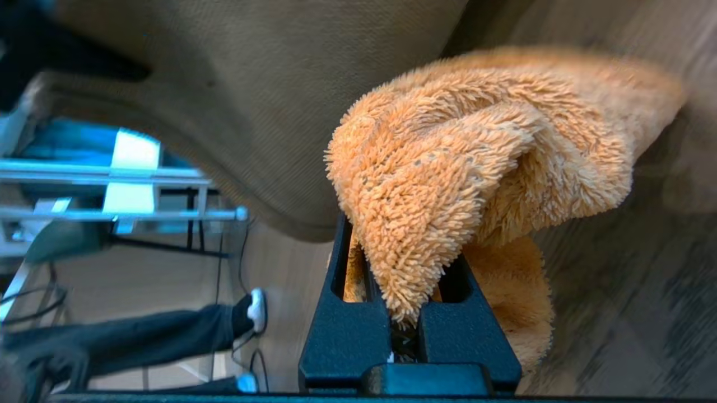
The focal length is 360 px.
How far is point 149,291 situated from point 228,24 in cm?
181.1

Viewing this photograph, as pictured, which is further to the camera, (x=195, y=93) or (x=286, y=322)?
(x=286, y=322)

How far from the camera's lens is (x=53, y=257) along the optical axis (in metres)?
1.506

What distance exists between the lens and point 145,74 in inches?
10.23

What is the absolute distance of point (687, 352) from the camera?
0.559 feet

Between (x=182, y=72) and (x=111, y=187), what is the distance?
1.055 m

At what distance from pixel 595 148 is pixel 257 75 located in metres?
0.220

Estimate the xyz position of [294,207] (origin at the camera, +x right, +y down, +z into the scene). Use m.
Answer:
(-0.057, 0.003, 0.330)

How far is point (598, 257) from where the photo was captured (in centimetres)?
20.9

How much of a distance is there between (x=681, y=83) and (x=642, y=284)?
3.99 inches

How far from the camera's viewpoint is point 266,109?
272 mm

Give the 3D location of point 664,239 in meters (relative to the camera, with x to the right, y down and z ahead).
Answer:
(0.154, 0.018, 0.182)

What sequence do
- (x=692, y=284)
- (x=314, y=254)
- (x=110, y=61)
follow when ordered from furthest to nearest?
(x=314, y=254) > (x=110, y=61) > (x=692, y=284)

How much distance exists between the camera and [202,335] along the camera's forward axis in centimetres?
108.6

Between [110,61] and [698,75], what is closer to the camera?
[698,75]

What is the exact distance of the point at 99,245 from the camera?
1544mm

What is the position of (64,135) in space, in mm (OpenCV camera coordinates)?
(-1033, -241, 1280)

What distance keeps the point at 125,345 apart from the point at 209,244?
0.821 m

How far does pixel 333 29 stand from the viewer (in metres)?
0.230

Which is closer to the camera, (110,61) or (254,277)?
(110,61)

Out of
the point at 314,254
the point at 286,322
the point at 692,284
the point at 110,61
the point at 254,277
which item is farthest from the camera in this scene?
the point at 254,277

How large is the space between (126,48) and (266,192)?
0.144m

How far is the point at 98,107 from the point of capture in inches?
10.43
